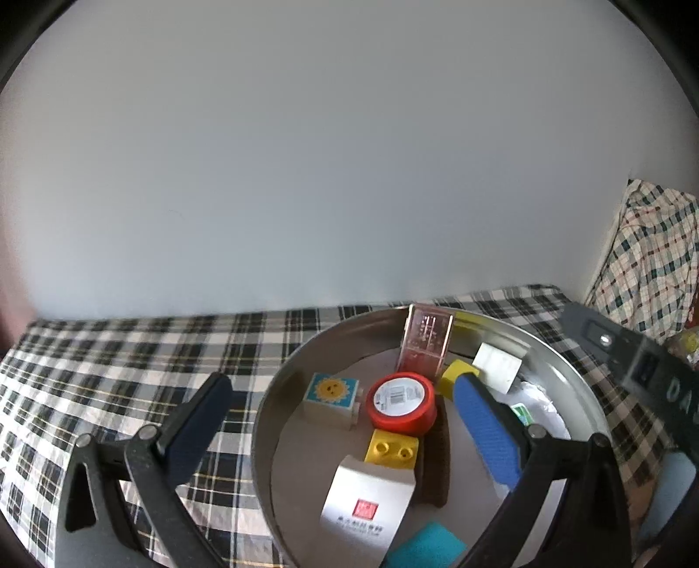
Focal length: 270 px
How far does the camera sit from the yellow brick at column 392, row 450? (in centimetres) Format: JSON
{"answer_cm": 15.0}
What's the depth of the round metal tray at column 280, row 385 in this frame? (in centimetres) Format: JSON
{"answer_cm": 18.4}
Given 4 cm, is the white box at column 367, row 503 nearer the camera than that? Format: JSON
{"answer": false}
What depth does the camera see the copper-coloured box at column 426, row 345 at? (in centimetres) Format: JSON
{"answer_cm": 23.7}
